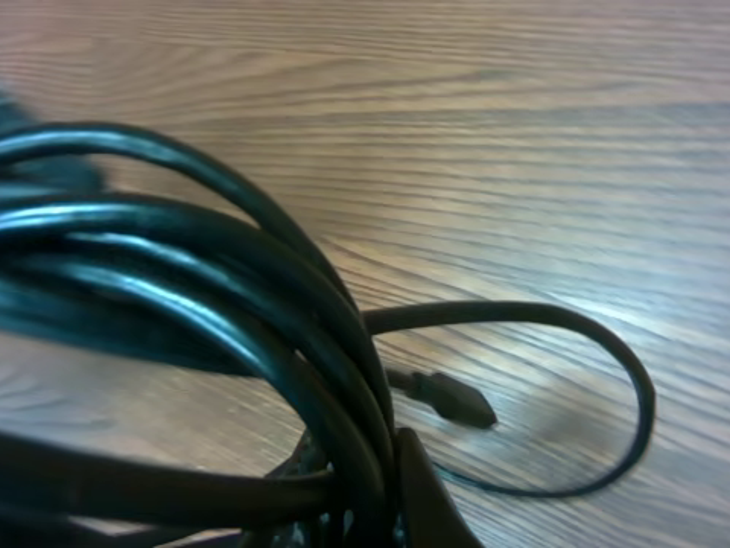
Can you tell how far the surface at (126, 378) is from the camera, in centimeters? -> 35.2 cm
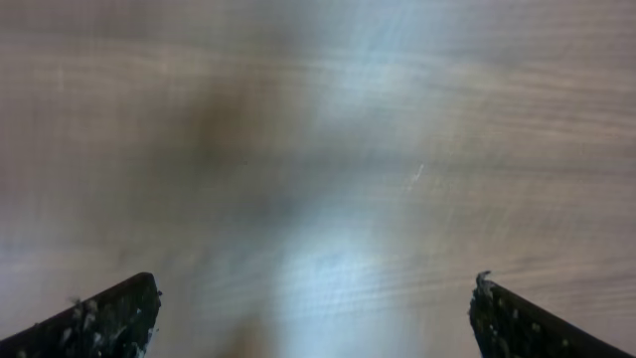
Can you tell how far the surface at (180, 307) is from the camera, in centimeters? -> 29.3 cm
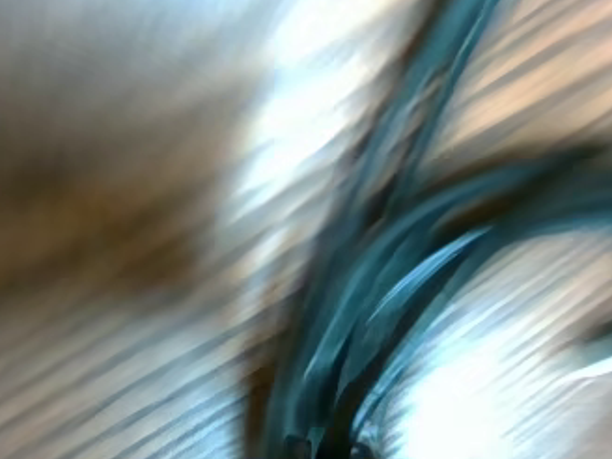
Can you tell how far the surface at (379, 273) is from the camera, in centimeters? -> 12.8 cm
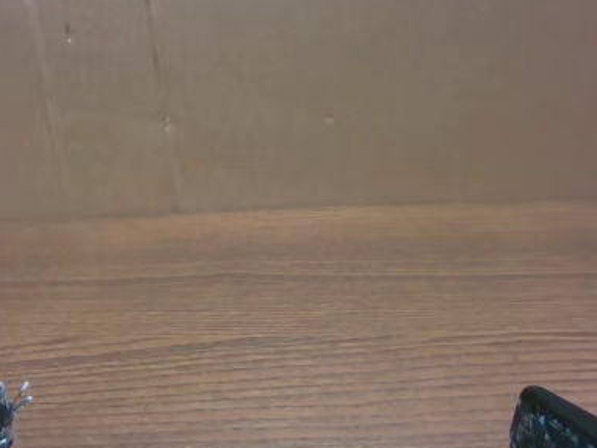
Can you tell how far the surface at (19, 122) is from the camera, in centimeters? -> 60.6 cm
